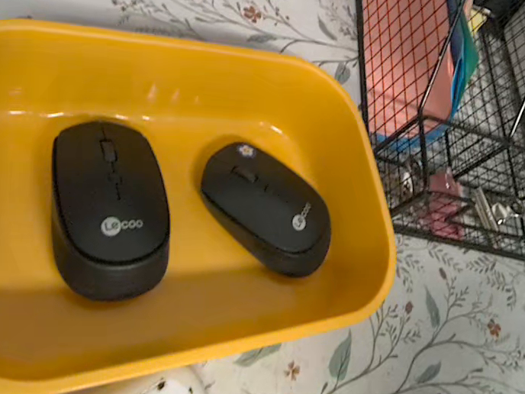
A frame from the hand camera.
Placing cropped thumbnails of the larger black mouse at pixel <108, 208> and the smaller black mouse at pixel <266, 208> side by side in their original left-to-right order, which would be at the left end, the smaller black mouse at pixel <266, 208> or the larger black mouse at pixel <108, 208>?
the larger black mouse
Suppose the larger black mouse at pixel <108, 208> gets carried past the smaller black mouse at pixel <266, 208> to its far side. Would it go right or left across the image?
right
